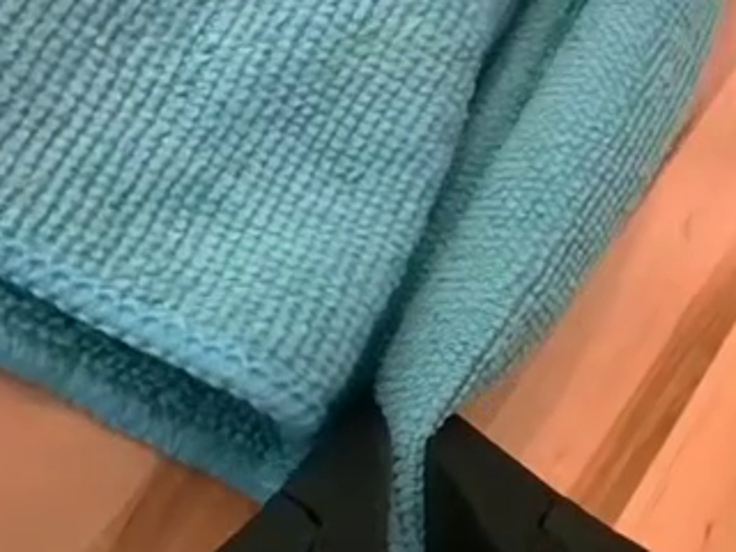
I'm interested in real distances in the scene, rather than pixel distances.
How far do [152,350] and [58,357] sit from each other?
0.035 ft

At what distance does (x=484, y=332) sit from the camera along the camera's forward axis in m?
0.102

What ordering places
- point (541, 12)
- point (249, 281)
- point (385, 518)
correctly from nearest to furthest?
point (385, 518)
point (249, 281)
point (541, 12)

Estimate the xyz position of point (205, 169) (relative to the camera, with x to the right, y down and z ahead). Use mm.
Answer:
(-20, -13, 94)

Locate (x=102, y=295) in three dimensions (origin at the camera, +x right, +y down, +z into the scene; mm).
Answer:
(-31, 2, 86)

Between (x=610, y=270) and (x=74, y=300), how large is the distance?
0.295 feet

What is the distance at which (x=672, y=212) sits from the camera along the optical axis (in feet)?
0.460

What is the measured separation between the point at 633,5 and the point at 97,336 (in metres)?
0.095

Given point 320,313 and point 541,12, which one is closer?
point 320,313

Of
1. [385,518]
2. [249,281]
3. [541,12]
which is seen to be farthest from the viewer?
[541,12]

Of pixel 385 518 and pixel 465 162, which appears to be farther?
pixel 465 162

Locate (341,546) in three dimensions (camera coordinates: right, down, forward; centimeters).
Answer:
(-0.2, 2.3, 6.3)

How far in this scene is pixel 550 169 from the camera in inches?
4.38

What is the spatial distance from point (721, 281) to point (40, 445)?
0.421ft

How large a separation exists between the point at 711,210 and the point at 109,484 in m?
0.120

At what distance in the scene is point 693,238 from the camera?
144 millimetres

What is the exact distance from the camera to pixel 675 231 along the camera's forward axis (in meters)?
0.141

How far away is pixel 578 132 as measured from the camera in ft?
0.371

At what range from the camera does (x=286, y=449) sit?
98 millimetres

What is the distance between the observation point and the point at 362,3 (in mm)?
101

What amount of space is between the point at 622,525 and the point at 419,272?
0.069 meters

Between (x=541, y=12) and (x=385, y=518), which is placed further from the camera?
(x=541, y=12)

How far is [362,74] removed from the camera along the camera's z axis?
0.102 metres
